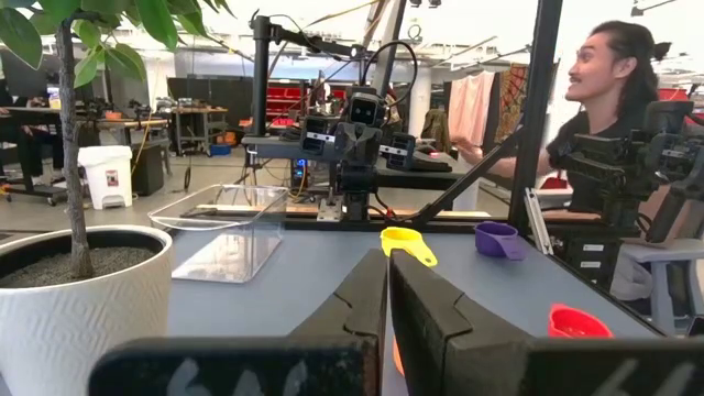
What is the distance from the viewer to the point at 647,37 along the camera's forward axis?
853mm

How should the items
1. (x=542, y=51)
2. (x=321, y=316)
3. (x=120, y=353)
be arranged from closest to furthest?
(x=120, y=353) → (x=321, y=316) → (x=542, y=51)

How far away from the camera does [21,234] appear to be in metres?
2.746

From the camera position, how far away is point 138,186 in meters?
3.841

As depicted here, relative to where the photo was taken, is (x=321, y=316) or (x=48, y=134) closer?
(x=321, y=316)

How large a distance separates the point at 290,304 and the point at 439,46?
16.381ft

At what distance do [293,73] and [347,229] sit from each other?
4525mm

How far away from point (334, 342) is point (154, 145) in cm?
460.7

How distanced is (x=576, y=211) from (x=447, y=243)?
414mm

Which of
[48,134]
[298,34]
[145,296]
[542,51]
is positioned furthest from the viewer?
[48,134]

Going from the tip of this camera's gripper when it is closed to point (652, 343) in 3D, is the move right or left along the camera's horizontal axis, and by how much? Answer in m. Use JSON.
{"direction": "right", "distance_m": 0.020}

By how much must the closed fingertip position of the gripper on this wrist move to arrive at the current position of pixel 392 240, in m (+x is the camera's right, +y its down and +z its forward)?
(0.054, 0.048, 0.508)

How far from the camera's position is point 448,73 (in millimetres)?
4875

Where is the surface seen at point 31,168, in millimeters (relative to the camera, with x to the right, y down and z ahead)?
(-3268, -330, 3554)

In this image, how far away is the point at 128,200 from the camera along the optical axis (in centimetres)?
356.2

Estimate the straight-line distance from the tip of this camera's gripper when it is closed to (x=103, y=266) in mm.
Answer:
292

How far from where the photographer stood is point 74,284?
0.226 metres

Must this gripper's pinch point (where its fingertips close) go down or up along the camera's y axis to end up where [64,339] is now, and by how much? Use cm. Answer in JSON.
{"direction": "down", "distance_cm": 7.3}

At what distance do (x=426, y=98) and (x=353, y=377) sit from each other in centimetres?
517.9

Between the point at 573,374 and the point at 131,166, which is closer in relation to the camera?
the point at 573,374

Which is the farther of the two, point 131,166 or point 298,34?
point 131,166

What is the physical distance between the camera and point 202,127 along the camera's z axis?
5.136 meters

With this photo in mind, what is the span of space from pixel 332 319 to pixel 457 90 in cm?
508.7

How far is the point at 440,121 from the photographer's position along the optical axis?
12.767ft

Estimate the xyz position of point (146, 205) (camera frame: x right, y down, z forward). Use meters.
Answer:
(-2.140, 0.037, 3.633)

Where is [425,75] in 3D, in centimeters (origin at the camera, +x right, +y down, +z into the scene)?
(95.8, -173.0, 487.1)

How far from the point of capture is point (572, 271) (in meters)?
0.603
